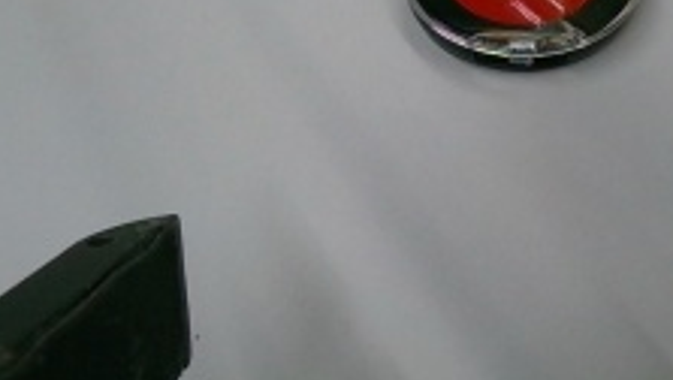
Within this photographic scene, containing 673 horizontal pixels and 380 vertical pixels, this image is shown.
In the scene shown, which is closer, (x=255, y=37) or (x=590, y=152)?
(x=590, y=152)

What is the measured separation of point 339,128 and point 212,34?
0.050 metres

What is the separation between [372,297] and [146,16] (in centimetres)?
10.8

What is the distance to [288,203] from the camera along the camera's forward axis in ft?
0.488

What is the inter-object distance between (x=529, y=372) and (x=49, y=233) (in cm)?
10.9

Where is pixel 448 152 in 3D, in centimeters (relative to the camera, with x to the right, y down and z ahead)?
(2.6, -0.9, 14.8)

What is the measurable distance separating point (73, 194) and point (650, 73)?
139mm

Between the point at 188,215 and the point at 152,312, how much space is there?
7.2cm

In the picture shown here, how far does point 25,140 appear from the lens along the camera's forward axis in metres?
0.174

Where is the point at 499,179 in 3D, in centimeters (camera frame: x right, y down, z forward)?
(3.6, -0.2, 14.2)

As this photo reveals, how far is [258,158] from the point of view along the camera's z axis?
0.515ft

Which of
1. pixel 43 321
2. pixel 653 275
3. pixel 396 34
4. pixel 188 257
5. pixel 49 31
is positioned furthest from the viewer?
pixel 49 31

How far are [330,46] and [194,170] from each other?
0.047m

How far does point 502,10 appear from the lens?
0.521 ft

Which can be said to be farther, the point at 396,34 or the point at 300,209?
the point at 396,34

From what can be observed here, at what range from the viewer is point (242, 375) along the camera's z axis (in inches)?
5.11

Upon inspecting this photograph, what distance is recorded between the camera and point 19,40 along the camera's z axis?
19.5cm

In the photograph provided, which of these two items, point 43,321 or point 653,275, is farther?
point 653,275

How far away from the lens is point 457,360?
0.123 metres

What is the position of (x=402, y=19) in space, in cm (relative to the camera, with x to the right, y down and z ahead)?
(1.8, -4.5, 17.2)

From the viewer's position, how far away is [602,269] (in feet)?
0.413

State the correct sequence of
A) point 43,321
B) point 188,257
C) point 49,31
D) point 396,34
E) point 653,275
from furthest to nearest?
1. point 49,31
2. point 396,34
3. point 188,257
4. point 653,275
5. point 43,321

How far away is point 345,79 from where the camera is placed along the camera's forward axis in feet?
0.541
